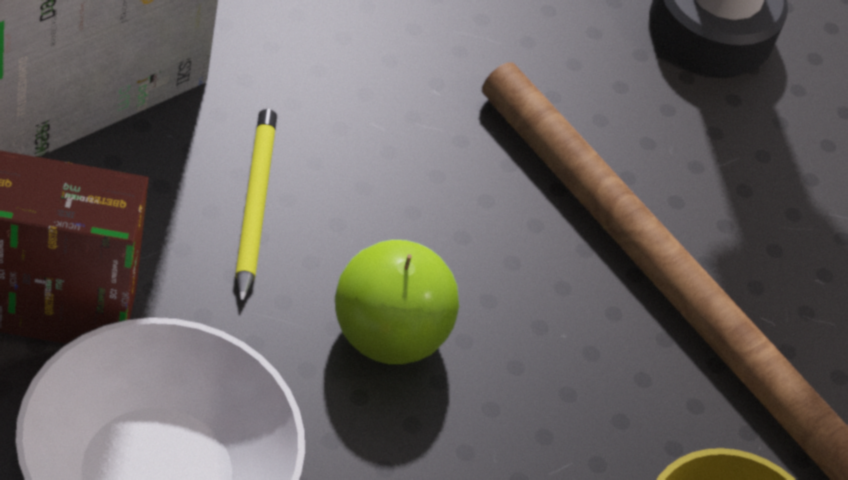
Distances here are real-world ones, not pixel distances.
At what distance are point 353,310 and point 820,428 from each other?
0.805ft

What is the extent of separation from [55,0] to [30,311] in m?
0.153

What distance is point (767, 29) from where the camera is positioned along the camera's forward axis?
123.5cm

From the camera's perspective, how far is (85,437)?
1.028 m

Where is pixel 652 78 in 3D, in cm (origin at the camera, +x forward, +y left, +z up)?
(124.4, -13.3, 9.4)

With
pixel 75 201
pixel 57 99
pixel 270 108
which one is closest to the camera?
pixel 75 201

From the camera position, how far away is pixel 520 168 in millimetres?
1185

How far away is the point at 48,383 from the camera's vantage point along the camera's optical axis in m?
1.013

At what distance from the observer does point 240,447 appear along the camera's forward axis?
103.6 cm

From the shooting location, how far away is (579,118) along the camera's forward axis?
1.215 meters

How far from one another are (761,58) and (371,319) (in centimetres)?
33.4

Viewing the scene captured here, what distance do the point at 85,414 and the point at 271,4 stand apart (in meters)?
0.305

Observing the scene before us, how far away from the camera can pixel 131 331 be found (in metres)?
1.036

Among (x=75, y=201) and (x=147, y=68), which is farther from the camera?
(x=147, y=68)

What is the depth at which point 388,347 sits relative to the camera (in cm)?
105.7

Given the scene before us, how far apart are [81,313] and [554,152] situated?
0.284 m

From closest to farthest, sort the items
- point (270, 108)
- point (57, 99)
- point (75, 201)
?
point (75, 201) → point (57, 99) → point (270, 108)

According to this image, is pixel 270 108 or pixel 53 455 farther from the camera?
pixel 270 108

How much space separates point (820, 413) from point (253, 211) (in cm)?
31.1

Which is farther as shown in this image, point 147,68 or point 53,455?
point 147,68

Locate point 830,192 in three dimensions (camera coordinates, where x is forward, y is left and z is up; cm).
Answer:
(121.3, -23.1, 2.7)

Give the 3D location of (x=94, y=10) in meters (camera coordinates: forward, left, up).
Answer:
(1.069, 0.165, 0.115)

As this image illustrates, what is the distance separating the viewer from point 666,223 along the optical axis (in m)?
1.179
